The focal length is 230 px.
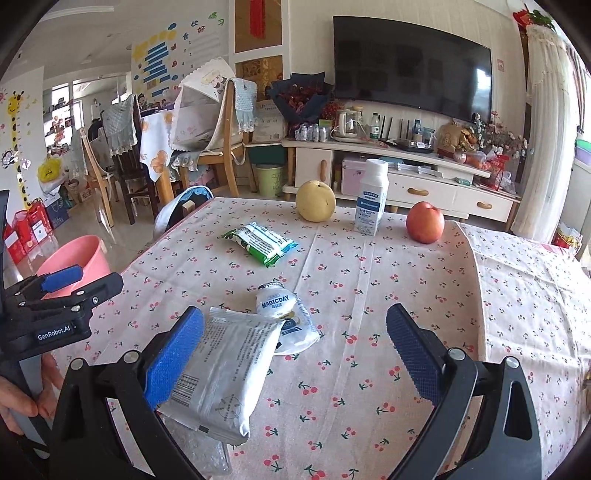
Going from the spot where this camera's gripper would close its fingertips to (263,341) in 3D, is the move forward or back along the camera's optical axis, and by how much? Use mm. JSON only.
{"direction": "forward", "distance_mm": 66}

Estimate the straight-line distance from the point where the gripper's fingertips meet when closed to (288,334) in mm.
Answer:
100

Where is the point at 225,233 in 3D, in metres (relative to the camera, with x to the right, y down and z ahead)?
(-0.127, -0.019, 0.390)

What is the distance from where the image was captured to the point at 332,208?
0.429 metres

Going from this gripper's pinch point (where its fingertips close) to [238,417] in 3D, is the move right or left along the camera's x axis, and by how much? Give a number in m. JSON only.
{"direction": "left", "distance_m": 0.046}

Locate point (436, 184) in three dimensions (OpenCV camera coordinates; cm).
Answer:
(89.2, -38.5, 122.8)

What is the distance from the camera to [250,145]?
152.2 cm

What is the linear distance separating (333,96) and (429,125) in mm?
729

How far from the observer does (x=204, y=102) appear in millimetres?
1222

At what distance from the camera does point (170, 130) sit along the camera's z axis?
111.1 centimetres

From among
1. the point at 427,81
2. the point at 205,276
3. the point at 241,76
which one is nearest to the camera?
the point at 205,276

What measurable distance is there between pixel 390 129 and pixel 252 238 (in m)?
1.533

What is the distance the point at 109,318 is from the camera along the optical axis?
231 millimetres

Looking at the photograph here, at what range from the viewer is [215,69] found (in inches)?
40.64

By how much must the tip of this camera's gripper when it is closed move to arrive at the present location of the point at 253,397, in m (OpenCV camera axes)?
(-0.037, 0.088, 0.023)

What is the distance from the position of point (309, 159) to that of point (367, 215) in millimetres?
1138

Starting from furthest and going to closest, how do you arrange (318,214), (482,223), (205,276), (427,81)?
(482,223)
(427,81)
(318,214)
(205,276)

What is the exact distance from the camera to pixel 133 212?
1507 millimetres

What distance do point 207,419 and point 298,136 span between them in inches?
57.31

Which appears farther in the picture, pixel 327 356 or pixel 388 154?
pixel 388 154

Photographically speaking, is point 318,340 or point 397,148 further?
point 397,148

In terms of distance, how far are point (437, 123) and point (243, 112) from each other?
1.364 metres

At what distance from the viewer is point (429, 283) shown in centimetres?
29.3

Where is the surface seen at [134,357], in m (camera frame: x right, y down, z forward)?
(-0.060, 0.041, 0.060)

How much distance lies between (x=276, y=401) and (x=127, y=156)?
5.433ft

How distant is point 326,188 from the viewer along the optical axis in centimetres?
42.9

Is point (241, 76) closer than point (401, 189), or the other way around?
point (401, 189)
